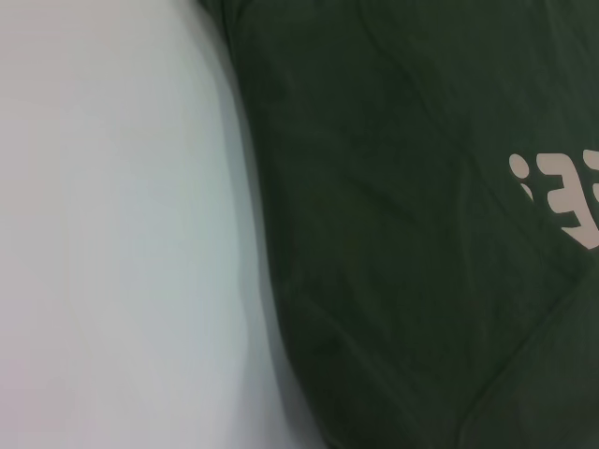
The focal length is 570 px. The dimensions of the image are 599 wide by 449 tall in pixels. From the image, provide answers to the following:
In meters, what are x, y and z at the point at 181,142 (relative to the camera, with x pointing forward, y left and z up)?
(0.202, 0.040, 0.030)

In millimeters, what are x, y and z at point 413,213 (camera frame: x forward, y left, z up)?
(238, -50, 6)

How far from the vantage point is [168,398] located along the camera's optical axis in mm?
174

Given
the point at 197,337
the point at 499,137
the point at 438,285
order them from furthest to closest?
the point at 499,137 → the point at 438,285 → the point at 197,337

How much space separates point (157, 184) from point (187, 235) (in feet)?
0.065

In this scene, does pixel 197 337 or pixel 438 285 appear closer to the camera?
pixel 197 337

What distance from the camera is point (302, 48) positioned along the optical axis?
23.7cm

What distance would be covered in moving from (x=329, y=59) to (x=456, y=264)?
102 millimetres

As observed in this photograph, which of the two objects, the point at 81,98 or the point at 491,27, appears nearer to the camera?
the point at 81,98

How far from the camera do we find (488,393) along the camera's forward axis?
0.228m

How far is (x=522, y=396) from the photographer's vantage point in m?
0.236

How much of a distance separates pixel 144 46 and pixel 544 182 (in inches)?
7.96

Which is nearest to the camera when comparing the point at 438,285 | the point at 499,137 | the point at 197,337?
the point at 197,337

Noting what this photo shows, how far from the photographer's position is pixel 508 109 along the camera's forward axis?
0.961 ft

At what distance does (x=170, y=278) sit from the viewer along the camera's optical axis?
185 mm

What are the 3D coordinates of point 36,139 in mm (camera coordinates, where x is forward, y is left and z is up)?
(178, 79, 27)

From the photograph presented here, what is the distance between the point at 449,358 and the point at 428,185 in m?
0.074

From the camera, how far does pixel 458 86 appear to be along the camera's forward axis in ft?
0.918

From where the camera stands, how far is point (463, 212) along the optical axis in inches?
9.96

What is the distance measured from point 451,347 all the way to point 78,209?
0.482 ft

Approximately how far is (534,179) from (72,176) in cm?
21.7

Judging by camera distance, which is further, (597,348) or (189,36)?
(597,348)

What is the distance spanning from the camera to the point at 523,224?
270mm
